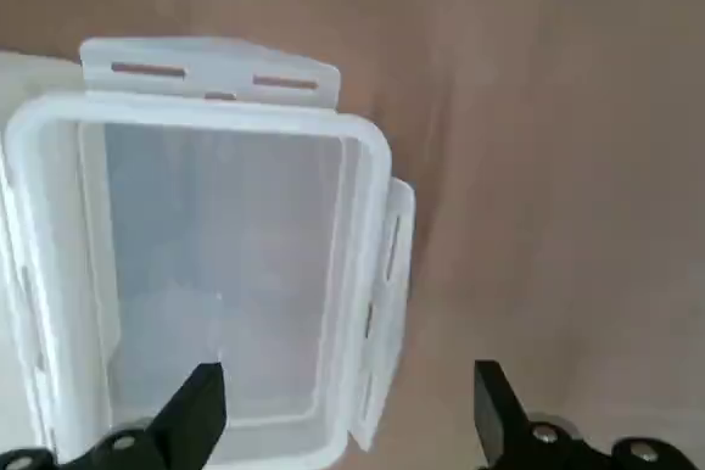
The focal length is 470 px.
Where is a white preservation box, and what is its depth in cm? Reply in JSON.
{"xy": [180, 228], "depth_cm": 30.5}
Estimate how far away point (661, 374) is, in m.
0.377
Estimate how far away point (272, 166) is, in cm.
29.2
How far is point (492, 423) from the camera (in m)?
0.113
